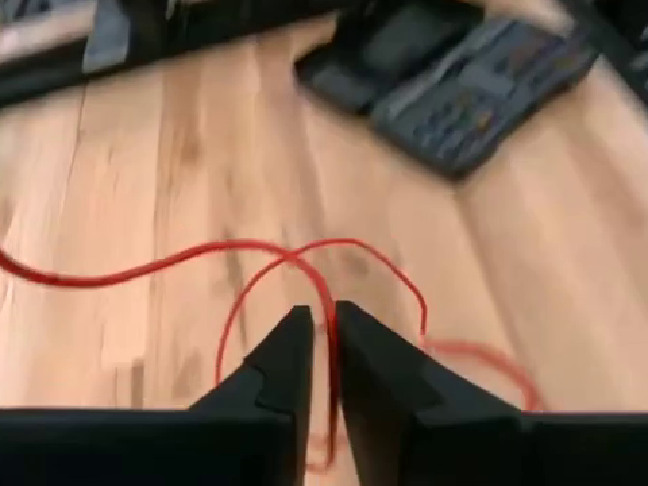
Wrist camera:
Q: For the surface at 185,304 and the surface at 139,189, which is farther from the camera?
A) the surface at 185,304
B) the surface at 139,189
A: B
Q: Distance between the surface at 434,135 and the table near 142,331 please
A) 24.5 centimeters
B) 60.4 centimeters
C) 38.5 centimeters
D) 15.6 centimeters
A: A
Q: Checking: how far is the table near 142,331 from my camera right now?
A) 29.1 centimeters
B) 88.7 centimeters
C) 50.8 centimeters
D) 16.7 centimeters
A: A
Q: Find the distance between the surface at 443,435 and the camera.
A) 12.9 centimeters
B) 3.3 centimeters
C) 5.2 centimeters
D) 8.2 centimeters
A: C
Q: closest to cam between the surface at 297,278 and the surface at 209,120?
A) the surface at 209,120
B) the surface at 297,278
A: B
